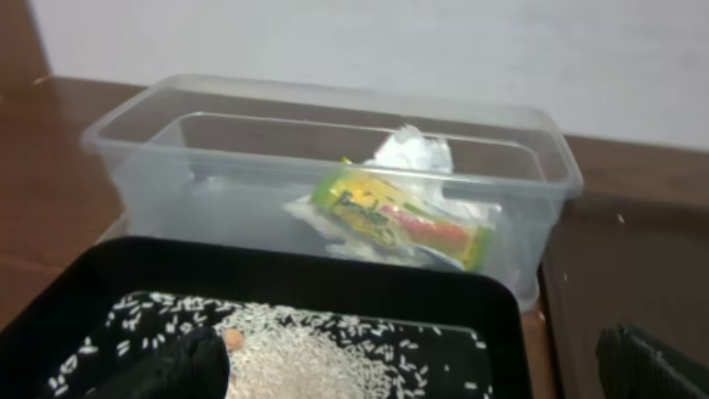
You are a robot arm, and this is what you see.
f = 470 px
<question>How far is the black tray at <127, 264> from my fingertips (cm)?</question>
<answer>28.5</answer>
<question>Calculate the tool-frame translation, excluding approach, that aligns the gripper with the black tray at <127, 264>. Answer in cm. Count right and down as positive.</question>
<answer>(-18.8, 11.1)</answer>
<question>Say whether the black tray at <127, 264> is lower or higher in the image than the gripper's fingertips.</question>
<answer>higher</answer>
